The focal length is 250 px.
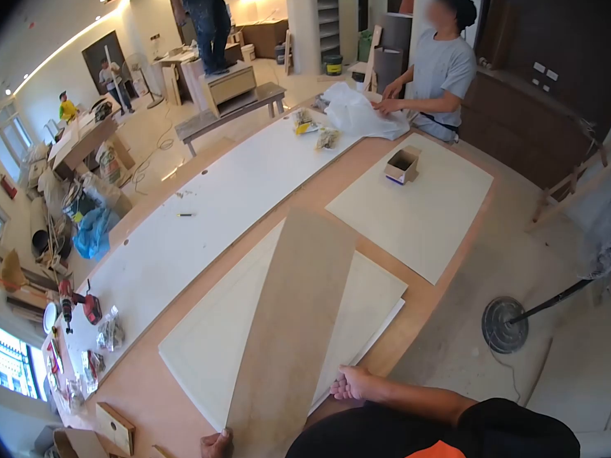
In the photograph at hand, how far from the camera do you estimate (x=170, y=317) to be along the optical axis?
2.423 feet

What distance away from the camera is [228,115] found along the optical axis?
222.3cm

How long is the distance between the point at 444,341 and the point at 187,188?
1.74 metres

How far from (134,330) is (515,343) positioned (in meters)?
2.18

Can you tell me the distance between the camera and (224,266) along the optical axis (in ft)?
2.76

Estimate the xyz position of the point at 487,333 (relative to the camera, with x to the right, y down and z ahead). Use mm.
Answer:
(1210, 705, 1269)

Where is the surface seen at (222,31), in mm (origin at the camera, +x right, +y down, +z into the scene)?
(-822, -1813, 1716)

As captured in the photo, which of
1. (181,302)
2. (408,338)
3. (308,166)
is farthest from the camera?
(308,166)

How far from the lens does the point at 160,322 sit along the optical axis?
0.73 meters

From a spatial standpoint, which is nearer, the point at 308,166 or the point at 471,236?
the point at 471,236

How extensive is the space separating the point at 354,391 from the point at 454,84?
122.5 cm

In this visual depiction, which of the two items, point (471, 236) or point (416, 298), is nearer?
point (416, 298)

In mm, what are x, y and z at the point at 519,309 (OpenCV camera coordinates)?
(1542, 583, 1280)

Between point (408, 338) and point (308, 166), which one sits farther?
point (308, 166)

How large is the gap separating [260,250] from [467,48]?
4.067 ft

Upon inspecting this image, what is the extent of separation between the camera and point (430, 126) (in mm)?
1153

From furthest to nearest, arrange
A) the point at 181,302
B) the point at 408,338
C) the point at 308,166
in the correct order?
the point at 308,166
the point at 181,302
the point at 408,338

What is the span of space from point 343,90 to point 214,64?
152.9 cm

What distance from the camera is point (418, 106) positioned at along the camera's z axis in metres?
1.03

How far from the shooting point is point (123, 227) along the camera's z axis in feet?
3.51

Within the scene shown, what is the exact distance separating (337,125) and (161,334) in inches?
44.69

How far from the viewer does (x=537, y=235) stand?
5.199 feet

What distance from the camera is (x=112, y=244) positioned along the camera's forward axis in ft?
3.38
